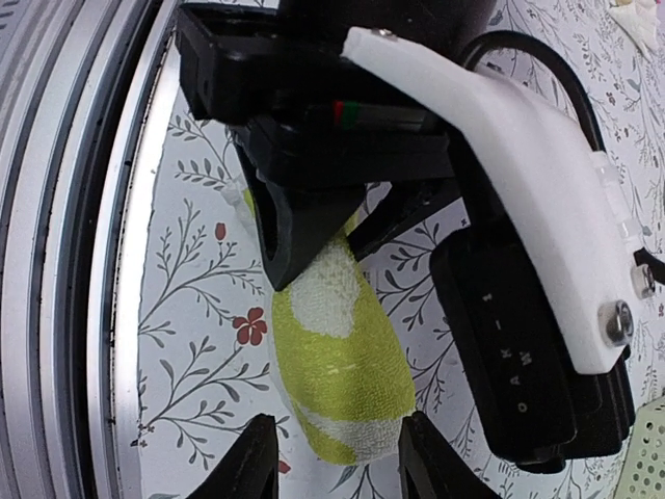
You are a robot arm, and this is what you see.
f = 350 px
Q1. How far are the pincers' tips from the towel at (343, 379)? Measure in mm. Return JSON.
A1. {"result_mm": 27}

